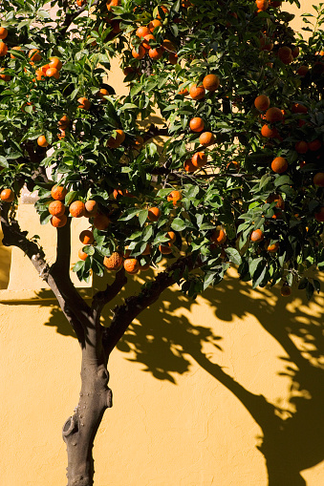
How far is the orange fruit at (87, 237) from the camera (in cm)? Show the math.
Opposite edges: (86, 229), (86, 244)
Physical span: about 8.3 cm
Span in the image = 244 - 229 = 15 px
Focal length: about 620 px
Depth = focal length * physical span / span in the image = 620 * 8.3 / 15 = 343.1 cm
